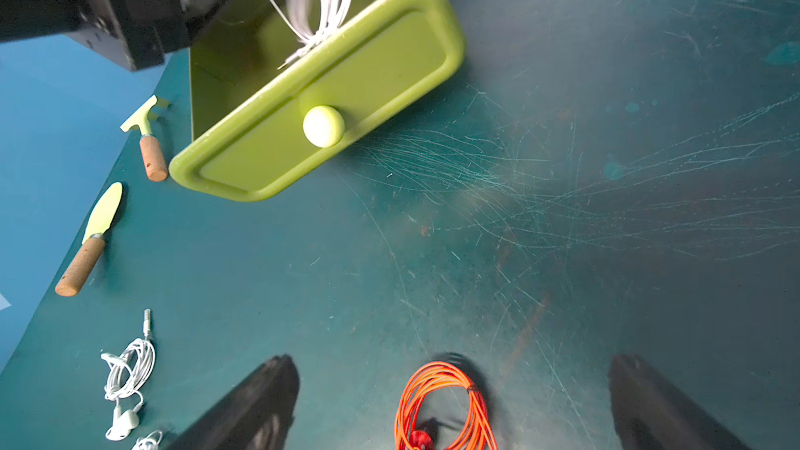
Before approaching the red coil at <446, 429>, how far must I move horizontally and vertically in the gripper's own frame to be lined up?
0.1 cm right, 12.9 cm down.
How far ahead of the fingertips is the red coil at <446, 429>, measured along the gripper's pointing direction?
6.2 cm.
